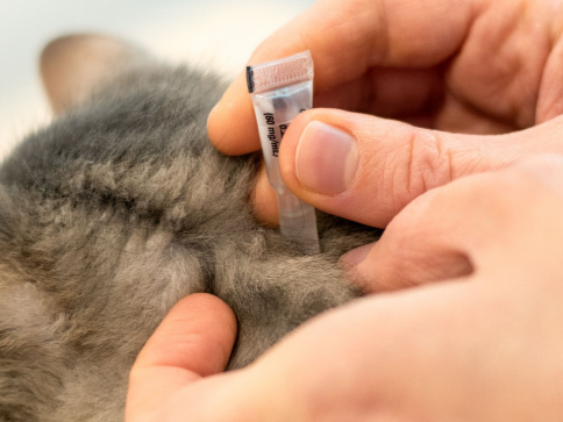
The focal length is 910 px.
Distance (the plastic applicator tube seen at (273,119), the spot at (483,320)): 0.076 metres
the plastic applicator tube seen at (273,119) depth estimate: 0.194 metres
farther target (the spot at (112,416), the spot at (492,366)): the spot at (112,416)
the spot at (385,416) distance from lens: 0.143 metres
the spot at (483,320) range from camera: 0.139 metres
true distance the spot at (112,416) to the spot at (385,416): 0.082 metres
